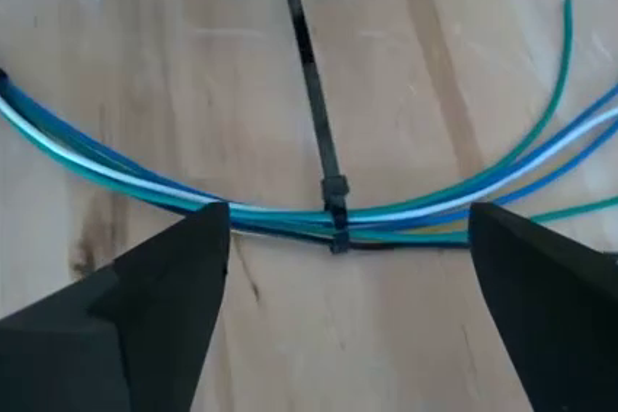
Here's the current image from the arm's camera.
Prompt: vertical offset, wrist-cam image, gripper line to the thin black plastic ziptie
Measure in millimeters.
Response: 19mm up.

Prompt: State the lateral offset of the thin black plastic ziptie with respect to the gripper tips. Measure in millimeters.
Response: 10mm to the left.

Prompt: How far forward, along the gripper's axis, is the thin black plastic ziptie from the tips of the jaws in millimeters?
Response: 77mm.

